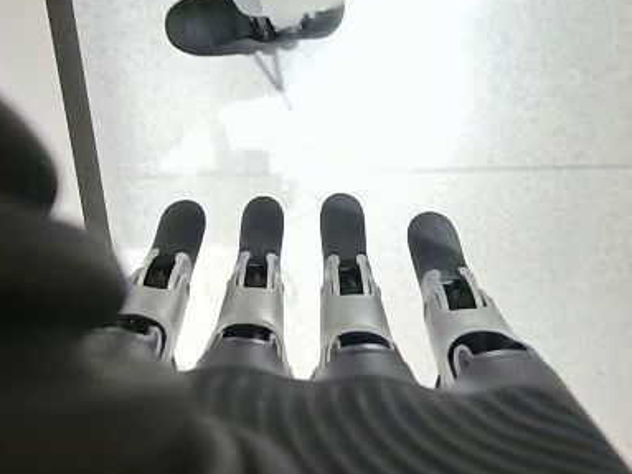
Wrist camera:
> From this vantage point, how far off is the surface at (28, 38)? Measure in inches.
I'd estimate 15.5in.
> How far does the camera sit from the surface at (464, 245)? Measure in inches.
Approximately 23.4in.
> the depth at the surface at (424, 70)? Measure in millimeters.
Maybe 522mm.
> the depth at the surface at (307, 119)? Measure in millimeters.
541mm.
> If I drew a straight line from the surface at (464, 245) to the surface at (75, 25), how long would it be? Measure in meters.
roughly 0.499m
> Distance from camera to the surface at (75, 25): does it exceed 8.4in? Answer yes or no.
Yes
